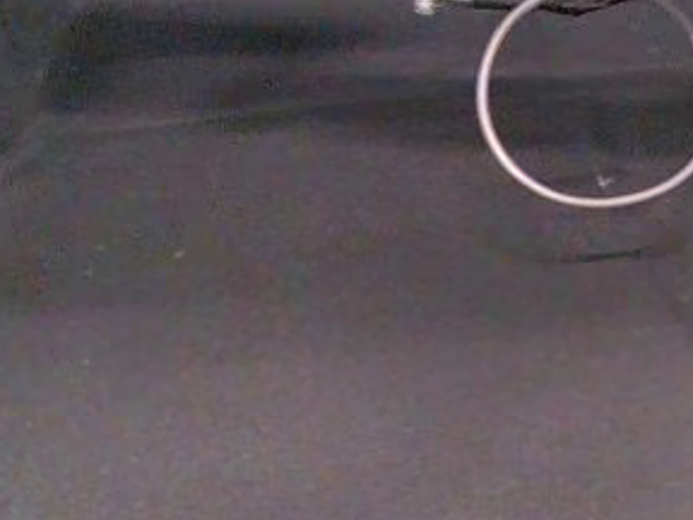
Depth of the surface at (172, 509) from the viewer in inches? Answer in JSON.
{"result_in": 10.2}
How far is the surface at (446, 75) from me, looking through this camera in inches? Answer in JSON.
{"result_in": 17.8}
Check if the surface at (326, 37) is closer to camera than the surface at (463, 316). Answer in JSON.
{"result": false}
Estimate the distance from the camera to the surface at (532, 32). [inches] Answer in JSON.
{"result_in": 18.9}
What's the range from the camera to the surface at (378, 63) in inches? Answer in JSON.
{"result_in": 18.3}
